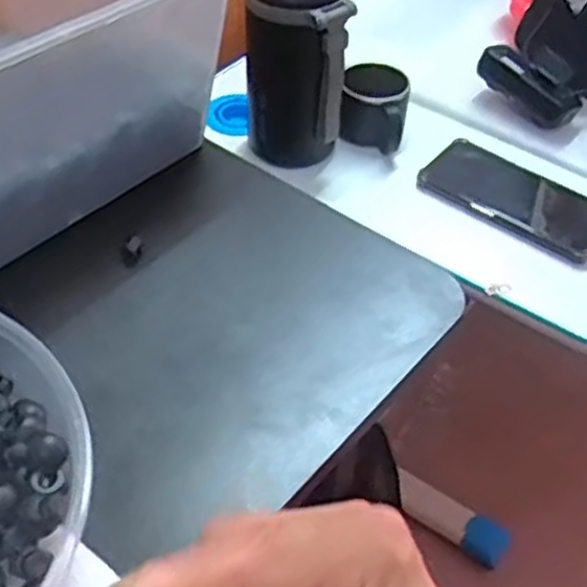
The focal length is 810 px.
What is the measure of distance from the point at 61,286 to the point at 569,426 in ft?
3.482

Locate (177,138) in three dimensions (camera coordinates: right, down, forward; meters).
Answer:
(-0.077, -0.104, 0.541)

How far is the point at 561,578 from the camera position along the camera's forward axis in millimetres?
1453

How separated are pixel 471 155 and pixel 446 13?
0.706ft

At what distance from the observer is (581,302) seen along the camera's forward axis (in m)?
0.675

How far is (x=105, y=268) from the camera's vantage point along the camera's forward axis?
498 millimetres

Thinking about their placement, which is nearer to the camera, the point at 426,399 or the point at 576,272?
the point at 576,272

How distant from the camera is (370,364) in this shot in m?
0.445

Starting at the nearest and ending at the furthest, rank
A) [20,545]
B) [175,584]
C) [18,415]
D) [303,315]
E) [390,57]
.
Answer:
[175,584], [20,545], [18,415], [303,315], [390,57]

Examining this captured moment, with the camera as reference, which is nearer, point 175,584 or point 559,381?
point 175,584

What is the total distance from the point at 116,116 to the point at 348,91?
10.89 inches

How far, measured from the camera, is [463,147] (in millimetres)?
715

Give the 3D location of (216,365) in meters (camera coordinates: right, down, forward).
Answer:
(-0.042, 0.039, 0.443)

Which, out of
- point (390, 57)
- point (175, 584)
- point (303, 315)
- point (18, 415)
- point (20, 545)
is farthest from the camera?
point (390, 57)

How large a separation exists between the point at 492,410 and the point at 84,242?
99.4cm

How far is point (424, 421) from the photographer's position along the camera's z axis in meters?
1.381

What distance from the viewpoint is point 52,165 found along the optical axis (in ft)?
1.519

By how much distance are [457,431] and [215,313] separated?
3.272 feet

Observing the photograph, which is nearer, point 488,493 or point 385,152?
point 385,152

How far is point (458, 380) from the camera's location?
134.5cm

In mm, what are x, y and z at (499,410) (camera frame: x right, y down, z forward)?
(349, 198, 1356)

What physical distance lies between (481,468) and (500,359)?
0.716 feet

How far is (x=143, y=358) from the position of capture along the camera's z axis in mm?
449
